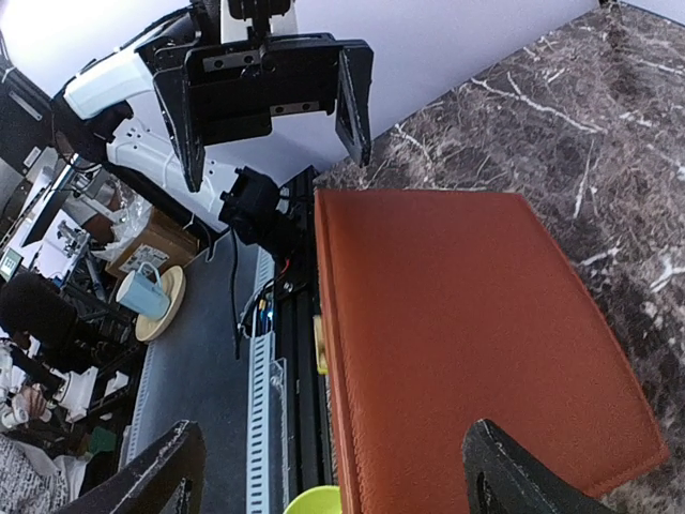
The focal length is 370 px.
(1) Tell me: point 624,78 or point 200,73, which is nearer the camera?
Solution: point 200,73
(2) In this image, which is closer: point 295,81 or point 79,109?
Solution: point 295,81
(3) Depth to point 534,199, please. Measure in millimetres.
Solution: roughly 356 mm
(4) What's the range from the camera to point 182,388? Measure in millimetres.
Solution: roughly 577 mm
(5) Point 543,392 is how far from the camera? Measure in millimetres.
Solution: roughly 169 mm
(6) Now find how far point 624,78 is from point 534,199. Measure in millimetres.
Solution: roughly 244 mm
